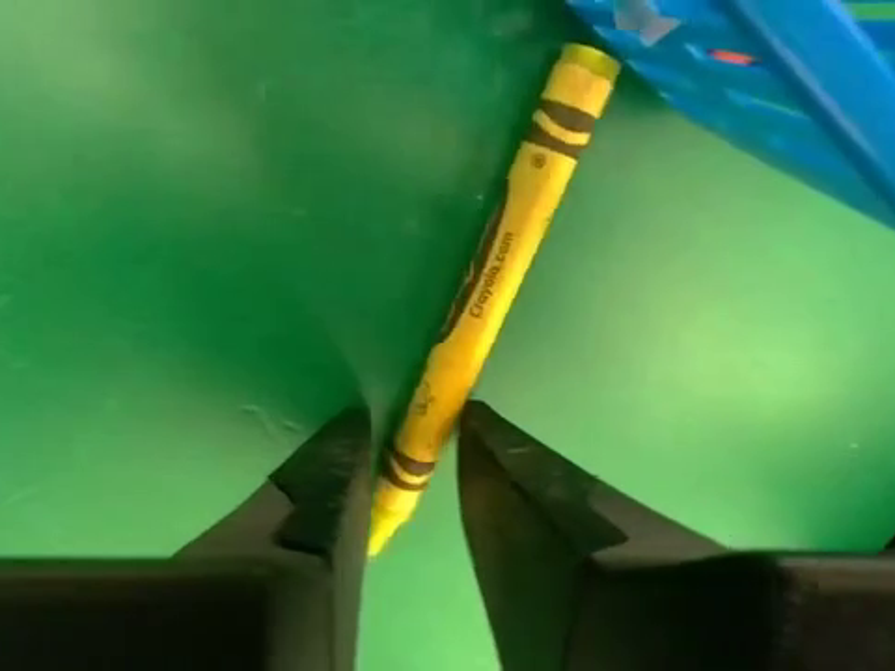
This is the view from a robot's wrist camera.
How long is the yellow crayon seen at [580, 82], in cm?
Roughly 9.3 cm
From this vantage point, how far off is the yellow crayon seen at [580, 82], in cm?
Roughly 8.6 cm
